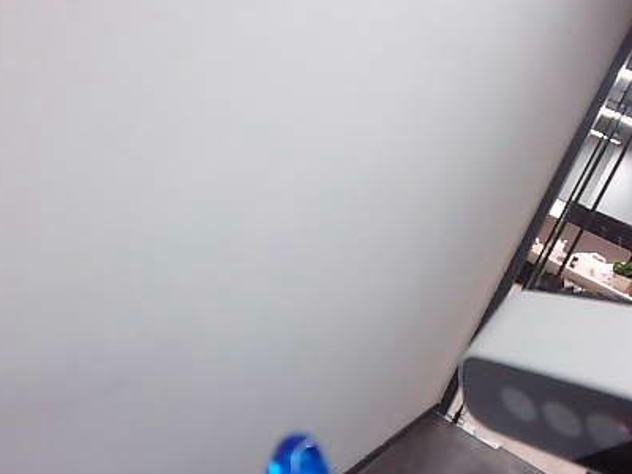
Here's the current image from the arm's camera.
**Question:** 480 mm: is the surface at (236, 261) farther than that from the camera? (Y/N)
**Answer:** Y

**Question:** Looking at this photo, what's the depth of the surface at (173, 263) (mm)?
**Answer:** 952 mm

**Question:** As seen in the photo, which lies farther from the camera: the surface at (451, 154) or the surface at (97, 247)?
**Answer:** the surface at (451, 154)

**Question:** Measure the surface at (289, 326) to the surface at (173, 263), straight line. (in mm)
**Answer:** 386 mm

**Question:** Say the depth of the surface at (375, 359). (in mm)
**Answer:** 1719 mm

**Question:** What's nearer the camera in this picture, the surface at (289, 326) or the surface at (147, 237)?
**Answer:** the surface at (147, 237)

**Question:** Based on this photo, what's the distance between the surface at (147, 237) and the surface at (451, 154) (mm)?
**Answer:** 852 mm

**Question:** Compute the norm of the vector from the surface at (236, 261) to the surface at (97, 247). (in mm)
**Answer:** 272 mm

